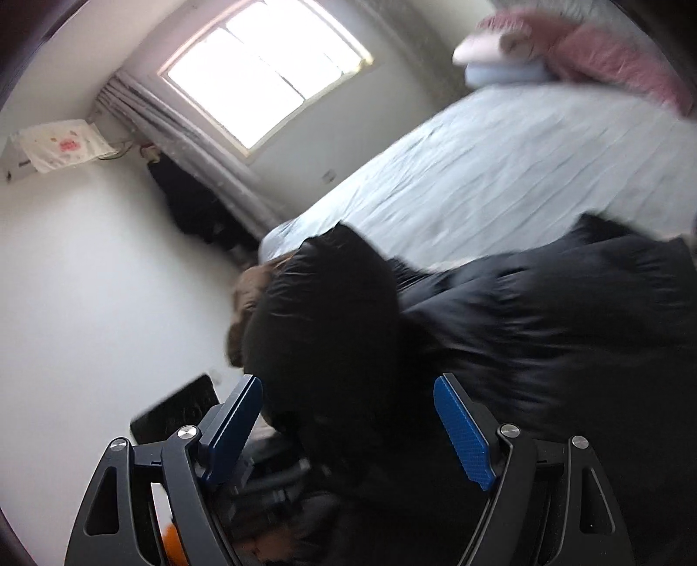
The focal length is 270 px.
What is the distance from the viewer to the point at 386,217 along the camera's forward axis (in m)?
0.70

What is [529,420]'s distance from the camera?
0.12 metres

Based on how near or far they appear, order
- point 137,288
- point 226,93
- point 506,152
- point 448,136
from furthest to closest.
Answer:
1. point 226,93
2. point 137,288
3. point 448,136
4. point 506,152

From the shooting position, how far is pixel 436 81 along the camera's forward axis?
163.4 cm

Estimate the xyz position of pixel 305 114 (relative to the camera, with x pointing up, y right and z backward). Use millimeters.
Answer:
(1580, -371, -1810)

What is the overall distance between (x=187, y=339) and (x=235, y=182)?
1.13m

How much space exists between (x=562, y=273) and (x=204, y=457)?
0.21 m

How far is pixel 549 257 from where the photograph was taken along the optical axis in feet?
0.51

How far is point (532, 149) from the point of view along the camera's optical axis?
47.4 cm

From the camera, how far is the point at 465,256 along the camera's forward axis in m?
0.45

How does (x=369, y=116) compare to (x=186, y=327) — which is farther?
(x=369, y=116)

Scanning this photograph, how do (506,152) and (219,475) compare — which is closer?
(219,475)

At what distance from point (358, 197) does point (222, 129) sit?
1790 millimetres

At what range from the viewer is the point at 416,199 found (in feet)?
2.17

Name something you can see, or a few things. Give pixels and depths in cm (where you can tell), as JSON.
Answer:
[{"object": "bright window", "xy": [262, 74]}, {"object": "jacket", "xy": [545, 314], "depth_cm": 13.3}, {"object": "pale bed sheet", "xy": [501, 174], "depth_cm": 50.4}, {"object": "grey curtain", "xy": [183, 135], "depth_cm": 138.6}]

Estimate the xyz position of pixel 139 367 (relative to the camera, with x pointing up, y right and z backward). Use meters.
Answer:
(-0.303, -0.987, -0.943)

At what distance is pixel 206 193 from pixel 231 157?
340mm

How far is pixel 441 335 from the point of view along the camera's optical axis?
0.19 m
